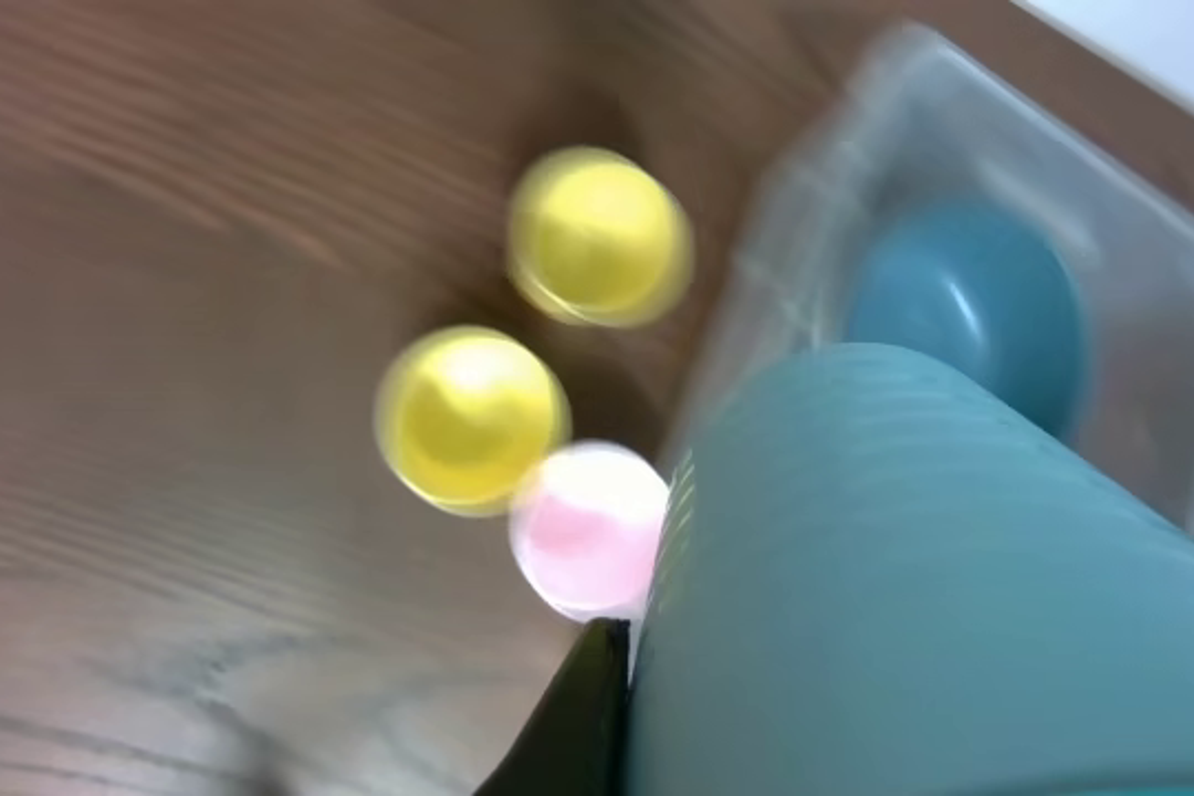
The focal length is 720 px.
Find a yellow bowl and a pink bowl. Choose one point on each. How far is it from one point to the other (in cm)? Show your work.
Yellow bowl: pixel (469, 410), depth ≈ 33.5 cm
Pink bowl: pixel (591, 500), depth ≈ 33.9 cm
Gap across the image ≈ 7.1 cm
Depth gap = 33.9 - 33.5 = 0.4 cm
Straight-line distance = √(gap across the image² + depth gap²) = √(7.1² + 0.4²) = 7.1 cm
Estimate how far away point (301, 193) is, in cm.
37.0
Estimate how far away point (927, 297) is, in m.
0.434
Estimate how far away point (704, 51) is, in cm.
43.9
